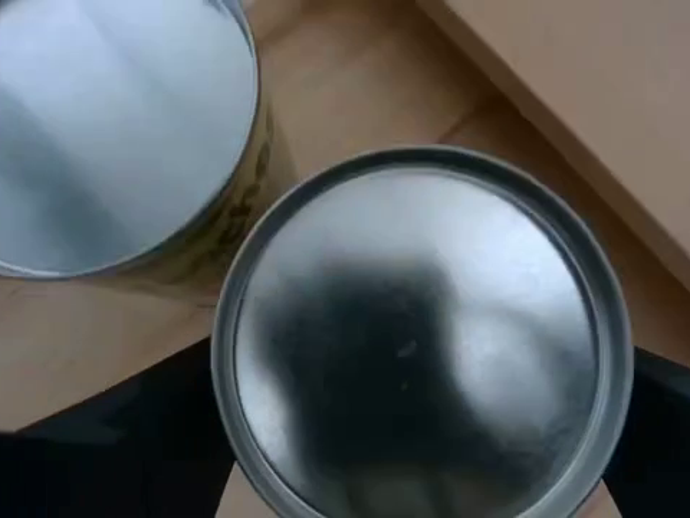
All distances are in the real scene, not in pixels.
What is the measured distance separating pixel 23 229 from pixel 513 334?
8.4cm

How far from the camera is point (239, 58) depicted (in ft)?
0.288

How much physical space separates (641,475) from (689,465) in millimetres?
11

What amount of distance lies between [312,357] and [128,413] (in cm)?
2.7

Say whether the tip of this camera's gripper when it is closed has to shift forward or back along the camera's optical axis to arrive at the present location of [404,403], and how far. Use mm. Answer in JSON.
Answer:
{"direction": "back", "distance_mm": 37}

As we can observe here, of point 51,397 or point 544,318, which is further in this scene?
point 51,397

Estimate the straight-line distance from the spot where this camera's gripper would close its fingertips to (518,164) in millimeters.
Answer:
105

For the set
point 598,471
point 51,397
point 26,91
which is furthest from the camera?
point 51,397

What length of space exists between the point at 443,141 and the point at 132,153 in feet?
0.416

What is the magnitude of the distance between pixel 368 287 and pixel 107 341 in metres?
0.129

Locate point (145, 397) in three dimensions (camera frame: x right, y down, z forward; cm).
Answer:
(-2.8, 2.0, 6.8)

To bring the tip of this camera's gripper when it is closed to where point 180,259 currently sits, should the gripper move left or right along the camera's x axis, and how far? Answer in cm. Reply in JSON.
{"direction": "left", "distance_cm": 4.7}

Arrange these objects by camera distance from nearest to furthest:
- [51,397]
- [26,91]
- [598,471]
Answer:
[598,471] → [26,91] → [51,397]

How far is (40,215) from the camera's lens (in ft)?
0.273

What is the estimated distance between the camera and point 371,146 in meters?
0.182

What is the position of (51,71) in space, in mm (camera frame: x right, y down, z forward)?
(-54, -34, 88)

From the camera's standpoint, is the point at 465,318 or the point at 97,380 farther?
the point at 97,380

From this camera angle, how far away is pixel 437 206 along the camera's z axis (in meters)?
0.077

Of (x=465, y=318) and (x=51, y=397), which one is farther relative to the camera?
(x=51, y=397)

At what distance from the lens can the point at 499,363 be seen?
7.1 cm

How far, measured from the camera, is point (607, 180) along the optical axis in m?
0.140

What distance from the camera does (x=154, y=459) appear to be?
0.211ft

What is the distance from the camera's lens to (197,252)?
3.56 inches

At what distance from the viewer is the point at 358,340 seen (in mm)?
74

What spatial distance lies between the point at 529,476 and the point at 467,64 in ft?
0.536

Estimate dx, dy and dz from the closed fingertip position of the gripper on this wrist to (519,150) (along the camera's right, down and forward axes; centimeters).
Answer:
(5.2, -6.3, 7.2)

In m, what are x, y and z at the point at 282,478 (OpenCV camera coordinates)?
(-0.009, 0.033, 0.071)
